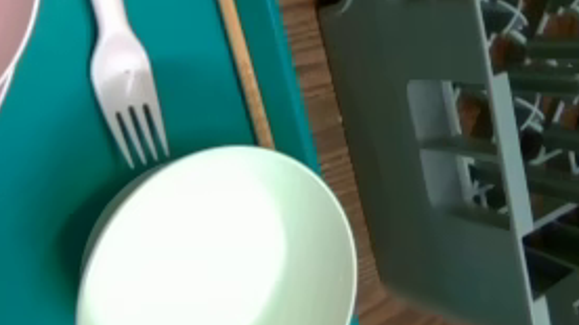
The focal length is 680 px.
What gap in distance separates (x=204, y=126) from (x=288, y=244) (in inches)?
2.55

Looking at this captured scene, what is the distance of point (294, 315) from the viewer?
30.9cm

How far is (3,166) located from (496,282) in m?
0.206

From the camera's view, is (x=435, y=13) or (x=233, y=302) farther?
(x=233, y=302)

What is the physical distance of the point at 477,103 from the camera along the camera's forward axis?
293mm

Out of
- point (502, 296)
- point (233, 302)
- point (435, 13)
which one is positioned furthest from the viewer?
point (233, 302)

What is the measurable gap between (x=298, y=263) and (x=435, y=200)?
0.219 ft

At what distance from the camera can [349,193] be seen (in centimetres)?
35.2

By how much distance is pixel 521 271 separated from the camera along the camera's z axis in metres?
0.276

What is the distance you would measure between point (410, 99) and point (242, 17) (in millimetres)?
82

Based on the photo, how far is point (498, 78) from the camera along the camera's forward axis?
0.253m

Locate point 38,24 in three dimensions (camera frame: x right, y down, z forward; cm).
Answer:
(-10.0, -5.5, 26.4)

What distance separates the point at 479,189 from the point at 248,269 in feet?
0.356

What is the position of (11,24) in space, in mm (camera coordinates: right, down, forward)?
(-95, -47, 226)

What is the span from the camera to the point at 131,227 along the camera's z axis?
0.947 ft

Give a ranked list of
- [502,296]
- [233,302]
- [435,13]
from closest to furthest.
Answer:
[435,13] < [502,296] < [233,302]

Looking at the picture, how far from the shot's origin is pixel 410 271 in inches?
13.52

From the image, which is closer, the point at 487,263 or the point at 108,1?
the point at 108,1

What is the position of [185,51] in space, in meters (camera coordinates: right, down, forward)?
(-0.046, -0.049, 0.295)

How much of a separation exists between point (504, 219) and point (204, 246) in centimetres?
12.8

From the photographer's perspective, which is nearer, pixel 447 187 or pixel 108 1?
pixel 108 1

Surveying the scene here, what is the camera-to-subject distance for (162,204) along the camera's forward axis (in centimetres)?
29.3

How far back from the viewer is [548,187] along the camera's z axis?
0.330 metres
